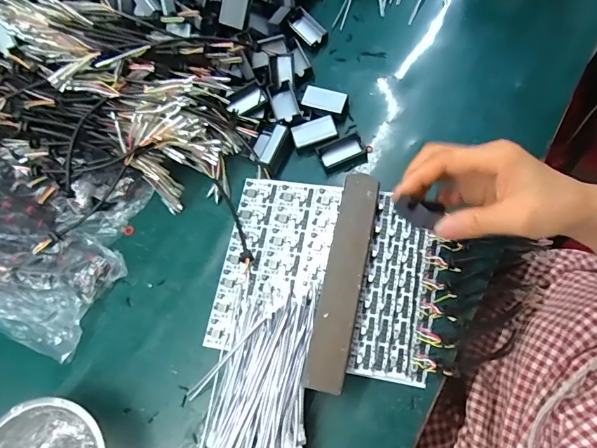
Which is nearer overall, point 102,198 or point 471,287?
point 471,287

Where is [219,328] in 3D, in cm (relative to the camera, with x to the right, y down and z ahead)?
(-7.4, 10.0, 40.2)

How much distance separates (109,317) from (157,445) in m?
0.138

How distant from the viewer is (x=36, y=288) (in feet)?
1.479

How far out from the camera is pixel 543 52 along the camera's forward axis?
46.7 cm

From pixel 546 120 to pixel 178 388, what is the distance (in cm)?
48.4

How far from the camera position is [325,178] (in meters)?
0.467

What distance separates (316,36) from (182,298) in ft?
1.167

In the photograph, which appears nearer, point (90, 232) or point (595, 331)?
point (595, 331)

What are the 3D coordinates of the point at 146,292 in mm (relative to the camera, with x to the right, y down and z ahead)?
(-161, 73, 457)

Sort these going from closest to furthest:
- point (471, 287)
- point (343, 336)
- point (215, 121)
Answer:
point (343, 336)
point (471, 287)
point (215, 121)

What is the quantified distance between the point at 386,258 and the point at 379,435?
0.523ft

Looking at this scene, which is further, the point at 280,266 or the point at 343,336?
the point at 280,266

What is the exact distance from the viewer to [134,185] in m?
0.498

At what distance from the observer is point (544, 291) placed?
477 millimetres

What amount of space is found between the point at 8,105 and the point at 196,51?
0.185 metres

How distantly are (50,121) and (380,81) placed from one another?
357 mm

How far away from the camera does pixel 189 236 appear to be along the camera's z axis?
0.475 m

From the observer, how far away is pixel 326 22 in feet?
1.748

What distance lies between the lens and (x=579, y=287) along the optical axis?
44.1cm

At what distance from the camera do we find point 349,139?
0.470 m

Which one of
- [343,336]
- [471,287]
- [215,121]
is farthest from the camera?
[215,121]

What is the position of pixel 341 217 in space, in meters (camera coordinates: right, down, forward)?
(0.042, -0.006, 0.397)
